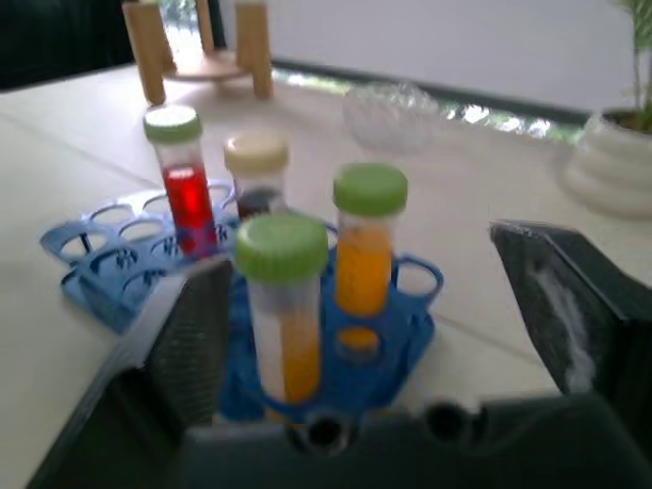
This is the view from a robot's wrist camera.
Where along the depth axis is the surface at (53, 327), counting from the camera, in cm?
Maybe 23.8 centimeters.

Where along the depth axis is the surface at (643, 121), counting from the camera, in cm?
Maybe 37.8 centimeters.

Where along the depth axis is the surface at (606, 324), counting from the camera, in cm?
Maybe 6.1 centimeters.

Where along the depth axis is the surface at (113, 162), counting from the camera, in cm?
Maybe 43.3 centimeters.

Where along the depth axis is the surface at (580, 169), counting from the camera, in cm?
Maybe 40.4 centimeters.

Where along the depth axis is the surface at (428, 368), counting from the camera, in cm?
Maybe 22.9 centimeters.

